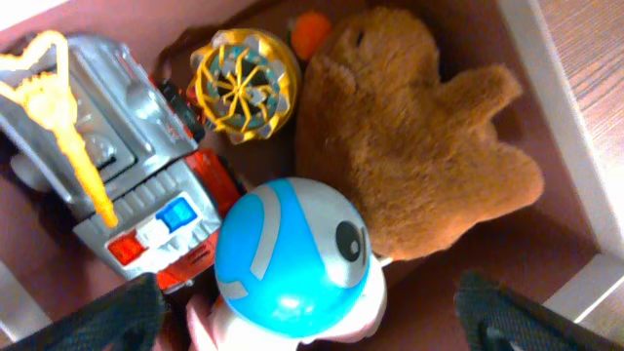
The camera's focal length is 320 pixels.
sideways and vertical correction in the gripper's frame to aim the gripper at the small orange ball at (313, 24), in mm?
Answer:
Move 1 millimetre to the right and 71 millimetres up.
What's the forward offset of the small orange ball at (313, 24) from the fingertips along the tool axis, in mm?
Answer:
Something like 110 millimetres.
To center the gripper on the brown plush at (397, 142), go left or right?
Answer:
The brown plush at (397, 142)? right.
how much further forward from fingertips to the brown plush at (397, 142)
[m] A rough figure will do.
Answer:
Approx. 0.05 metres.
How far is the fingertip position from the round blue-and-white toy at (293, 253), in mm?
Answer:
Roughly 13 millimetres.
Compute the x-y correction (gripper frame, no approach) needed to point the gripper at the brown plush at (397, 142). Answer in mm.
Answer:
In the gripper's own frame, pointing the fingers straight at the brown plush at (397, 142) calls for a shift of 35 millimetres right and 27 millimetres up.
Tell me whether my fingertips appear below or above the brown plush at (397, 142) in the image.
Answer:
In the image, the fingertips are below the brown plush at (397, 142).
